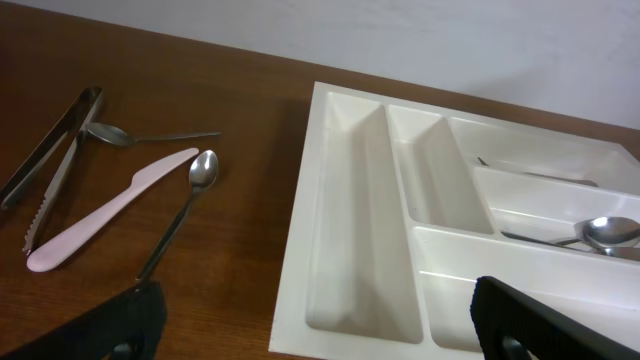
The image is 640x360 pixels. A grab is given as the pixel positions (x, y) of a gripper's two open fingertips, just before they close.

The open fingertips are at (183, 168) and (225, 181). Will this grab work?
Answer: Yes

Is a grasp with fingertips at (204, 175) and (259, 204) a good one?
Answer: No

